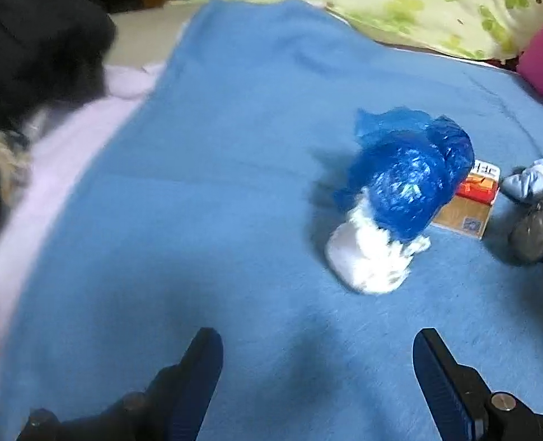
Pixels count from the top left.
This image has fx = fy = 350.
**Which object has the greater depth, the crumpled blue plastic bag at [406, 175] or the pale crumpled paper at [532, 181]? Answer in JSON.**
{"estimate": "pale crumpled paper"}

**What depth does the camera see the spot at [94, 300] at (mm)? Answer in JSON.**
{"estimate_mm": 205}

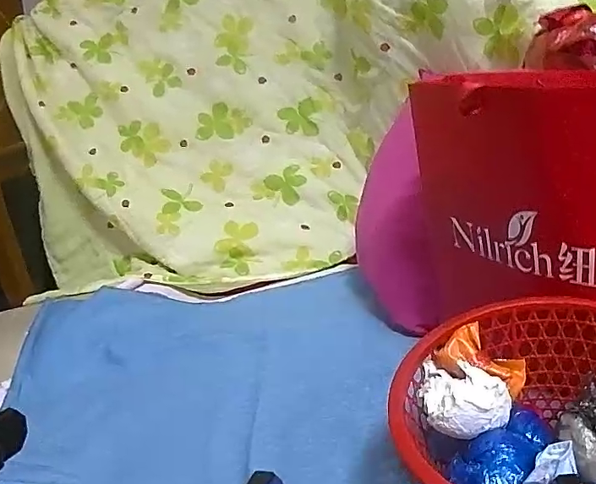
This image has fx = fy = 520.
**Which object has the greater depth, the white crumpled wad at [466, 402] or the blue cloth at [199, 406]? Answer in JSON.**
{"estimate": "blue cloth"}

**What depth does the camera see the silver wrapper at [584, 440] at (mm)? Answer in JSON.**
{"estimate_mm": 281}

